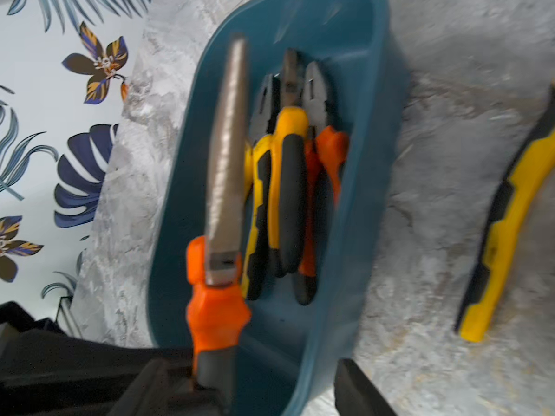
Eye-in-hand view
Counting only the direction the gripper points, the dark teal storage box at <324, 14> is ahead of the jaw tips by 172 mm.
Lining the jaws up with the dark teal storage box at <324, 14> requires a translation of 45 mm to the right and 99 mm up.
